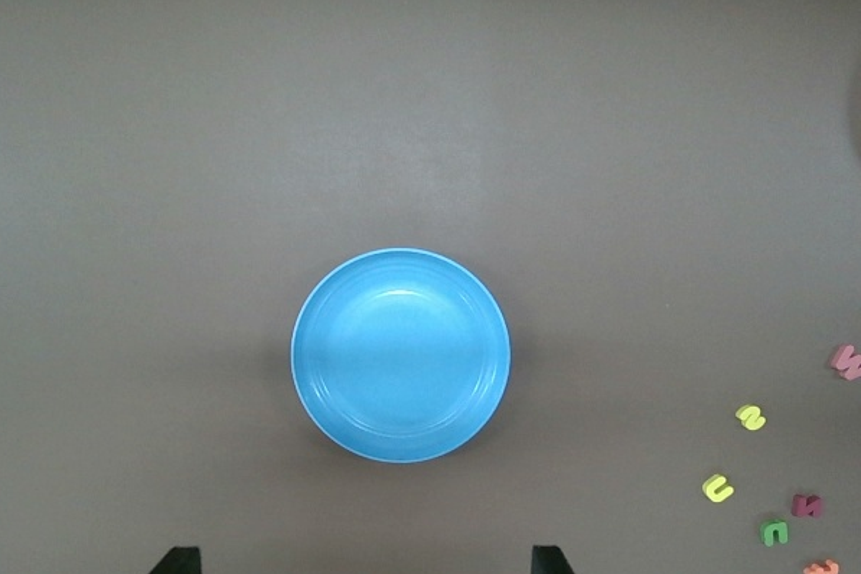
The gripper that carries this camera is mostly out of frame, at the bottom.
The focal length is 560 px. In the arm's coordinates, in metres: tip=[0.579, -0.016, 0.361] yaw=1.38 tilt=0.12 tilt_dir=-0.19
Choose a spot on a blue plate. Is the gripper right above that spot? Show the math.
Blue plate: pixel (401, 354)
Where the gripper would land: (392, 332)
Gap right in the image ~ 0.008 m
Gap up in the image ~ -0.021 m
Image right, in the arm's axes = (cos(yaw), sin(yaw)) = (cos(1.38), sin(1.38)) = (0.190, 0.982)
Image up, in the arm's axes = (-sin(yaw), cos(yaw)) = (-0.982, 0.190)
Move = gap right * image right + gap up * image up = 0.008 * (0.190, 0.982) + (-0.021) * (-0.982, 0.190) = (0.022, 0.004) m
New position = tip + move = (0.579, -0.016) + (0.022, 0.004) = (0.601, -0.012) m
Length of the move = sqrt(0.022**2 + 0.004**2) = 0.022 m
Lined up (within 0.02 m)? 0.022 >= 0.02, so no
